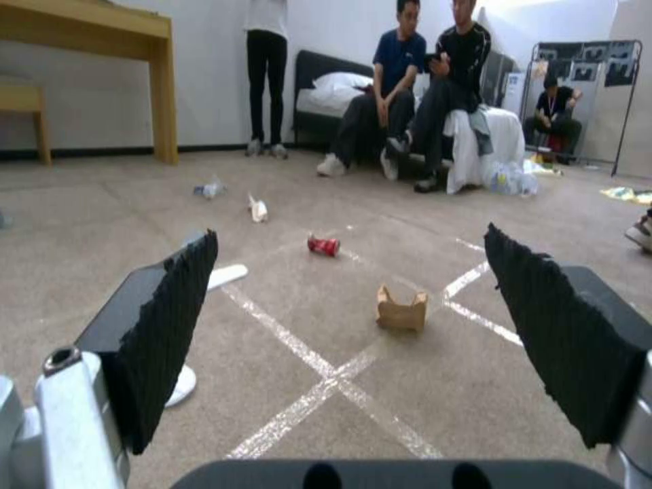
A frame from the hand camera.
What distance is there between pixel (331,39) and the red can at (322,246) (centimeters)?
323.4 cm
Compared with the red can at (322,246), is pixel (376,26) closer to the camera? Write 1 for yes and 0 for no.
0
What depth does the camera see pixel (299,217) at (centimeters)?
176.0 cm
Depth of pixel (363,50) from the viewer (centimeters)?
440.3 cm
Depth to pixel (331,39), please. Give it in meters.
3.999 m
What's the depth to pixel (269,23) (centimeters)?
294.6 cm
